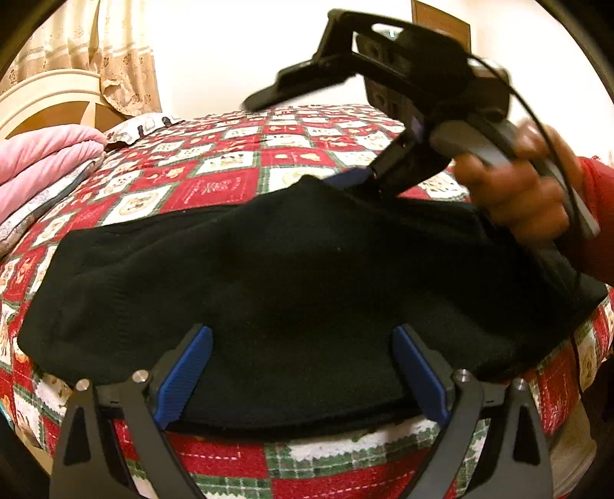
**Question:** Which has the lower depth value, point (x=110, y=276) or point (x=302, y=101)?
**Answer:** The nearer one is point (x=110, y=276).

**Question:** depth from camera for point (x=300, y=186)
**Answer:** Roughly 0.152m from the viewpoint.

**Question:** What is the distance between the camera and point (x=392, y=440)?
**Answer:** That's 0.079m.

